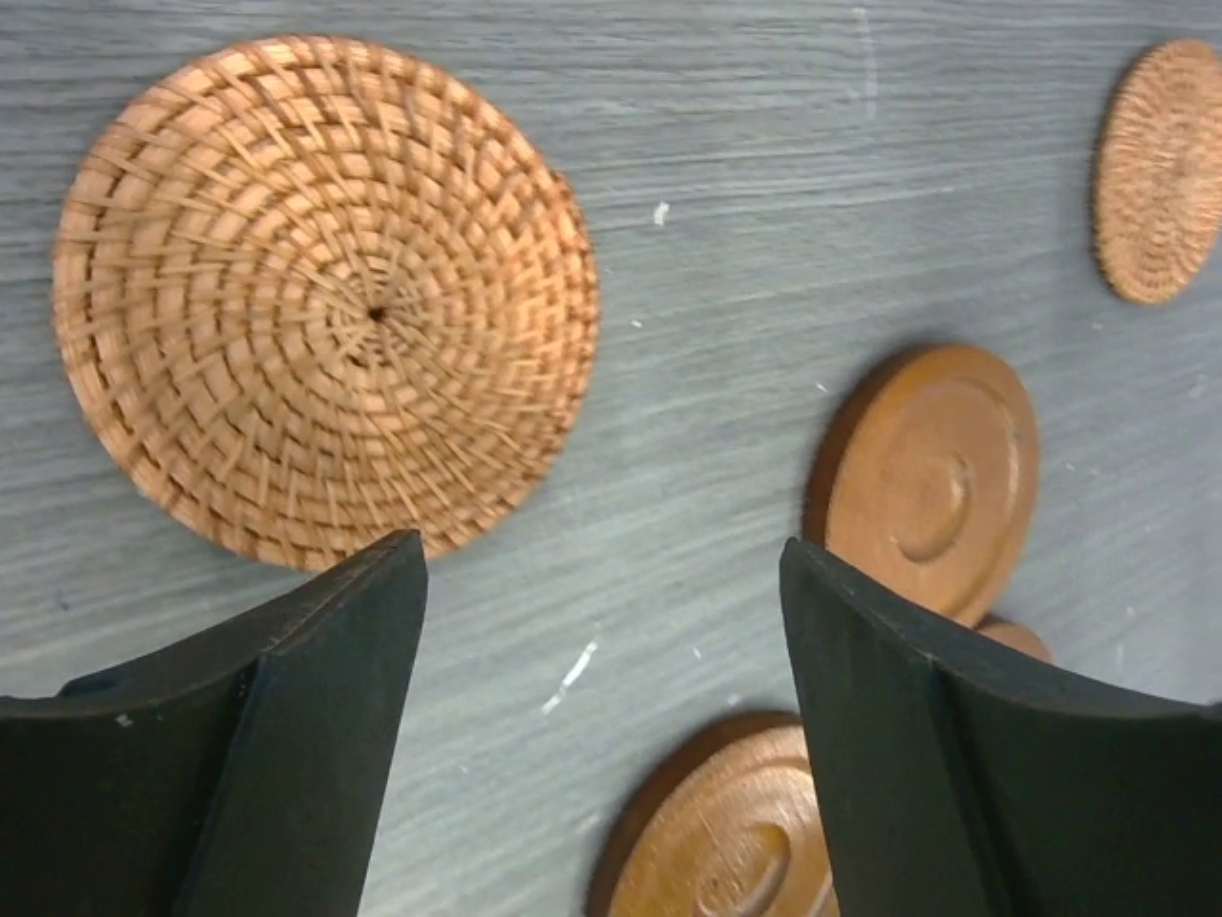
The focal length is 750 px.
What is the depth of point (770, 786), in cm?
23.7
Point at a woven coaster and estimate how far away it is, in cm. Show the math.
Pixel: (329, 285)
Edges: (54, 302), (596, 302)
Size in the image = 596 - 54 = 542 px
Physical size ≈ 10.5 cm
Depth = focal length * physical size / size in the image = 750 * 10.5 / 542 = 14.5 cm
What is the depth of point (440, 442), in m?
0.16
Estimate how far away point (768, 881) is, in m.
0.25
